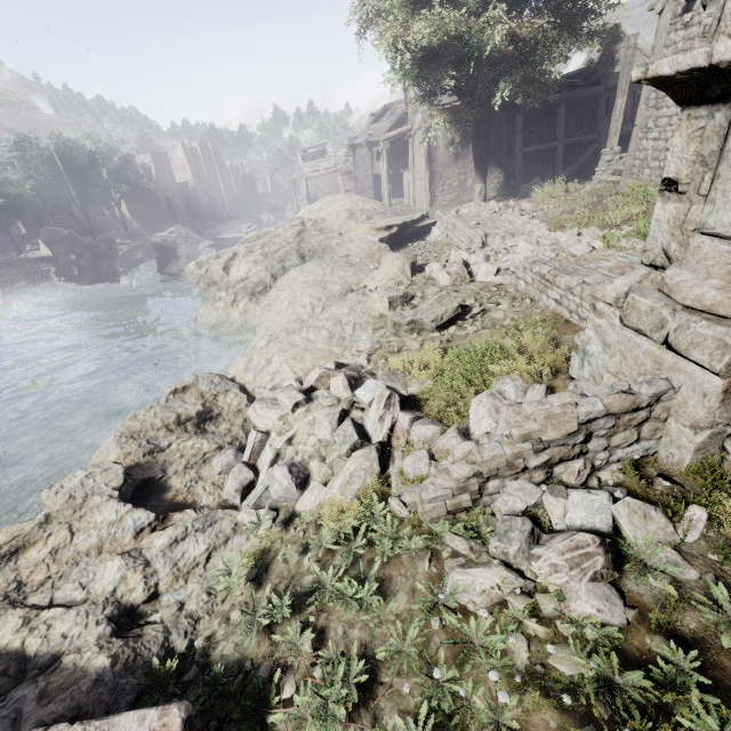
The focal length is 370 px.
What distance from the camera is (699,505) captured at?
103 inches

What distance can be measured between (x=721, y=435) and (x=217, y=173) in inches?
3349

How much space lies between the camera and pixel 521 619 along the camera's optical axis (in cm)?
233

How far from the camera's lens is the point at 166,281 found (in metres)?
28.4

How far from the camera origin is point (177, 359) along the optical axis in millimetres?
14219

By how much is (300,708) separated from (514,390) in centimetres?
342

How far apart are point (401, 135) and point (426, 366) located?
2919cm

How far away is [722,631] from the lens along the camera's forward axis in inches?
80.0

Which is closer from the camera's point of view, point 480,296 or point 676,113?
point 480,296

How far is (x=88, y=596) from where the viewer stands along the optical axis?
12.4ft

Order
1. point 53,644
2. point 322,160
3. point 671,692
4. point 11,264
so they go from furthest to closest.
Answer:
point 322,160
point 11,264
point 53,644
point 671,692

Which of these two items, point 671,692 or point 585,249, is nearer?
point 671,692

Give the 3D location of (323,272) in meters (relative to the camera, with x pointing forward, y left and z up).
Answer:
(11.24, 1.28, 2.86)

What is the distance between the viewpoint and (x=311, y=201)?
5253 centimetres

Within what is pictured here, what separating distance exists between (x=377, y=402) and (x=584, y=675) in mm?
2959

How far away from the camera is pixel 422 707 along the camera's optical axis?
210 cm

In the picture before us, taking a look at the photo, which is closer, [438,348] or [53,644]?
[53,644]

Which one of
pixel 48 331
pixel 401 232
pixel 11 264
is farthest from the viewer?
pixel 11 264

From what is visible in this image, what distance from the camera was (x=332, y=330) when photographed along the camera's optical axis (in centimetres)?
751

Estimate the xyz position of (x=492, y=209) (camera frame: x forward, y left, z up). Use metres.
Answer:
(12.23, -4.26, 5.22)

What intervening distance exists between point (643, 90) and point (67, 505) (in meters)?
16.8

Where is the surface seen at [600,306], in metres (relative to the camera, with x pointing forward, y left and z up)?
(3.71, -2.38, 0.60)

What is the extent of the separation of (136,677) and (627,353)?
5.10m
